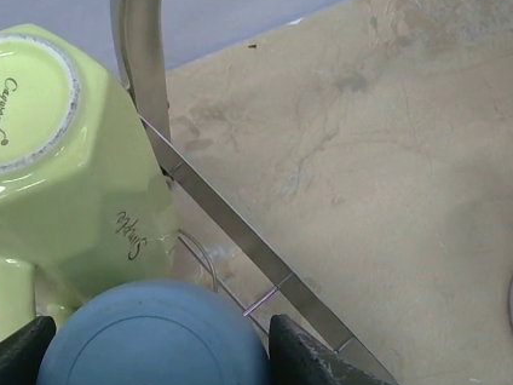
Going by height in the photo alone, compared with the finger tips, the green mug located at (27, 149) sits higher.
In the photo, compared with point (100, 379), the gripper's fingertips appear higher.
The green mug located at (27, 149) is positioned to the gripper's left.
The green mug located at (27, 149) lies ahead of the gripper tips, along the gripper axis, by 0.024 metres.
